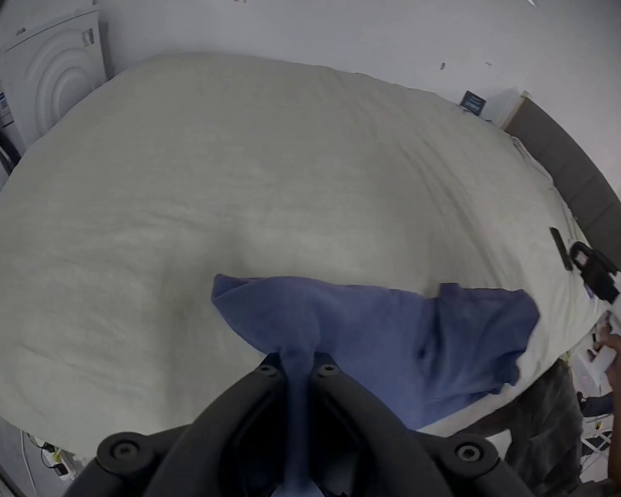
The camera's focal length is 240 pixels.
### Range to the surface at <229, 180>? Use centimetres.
Around 32 cm.

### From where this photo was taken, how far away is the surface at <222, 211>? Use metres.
Around 0.29 m.

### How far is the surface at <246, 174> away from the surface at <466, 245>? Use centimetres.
Around 39 cm.

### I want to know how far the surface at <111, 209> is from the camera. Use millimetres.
Around 252 mm.

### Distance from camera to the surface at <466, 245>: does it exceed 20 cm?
Yes.

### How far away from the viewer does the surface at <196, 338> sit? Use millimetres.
Around 206 mm.

